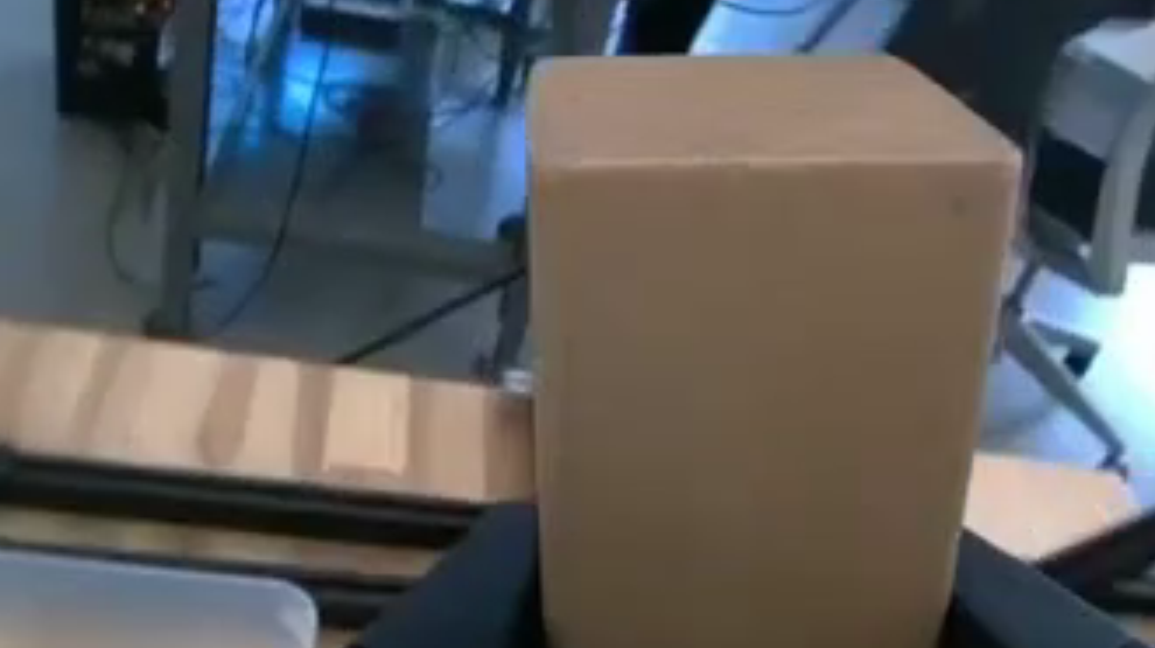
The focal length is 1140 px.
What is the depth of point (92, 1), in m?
2.275
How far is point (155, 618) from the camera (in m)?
0.474
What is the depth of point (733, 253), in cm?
6.9
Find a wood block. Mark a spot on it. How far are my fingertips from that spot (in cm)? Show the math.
Where the fingertips would meet: at (697, 560), depth: about 11.0 cm
Wood block: at (771, 211), depth: about 6.8 cm
Forward = object depth - fingertip depth = 6.8 - 11.0 = -4.2 cm
Right of the fingertips: about 0.1 cm
Down from the fingertips: about -2.8 cm
Straight-line distance = sqrt(forward^2 + right^2 + down^2) = sqrt((-4.2)^2 + 0.1^2 + (-2.8)^2) = 5.0 cm
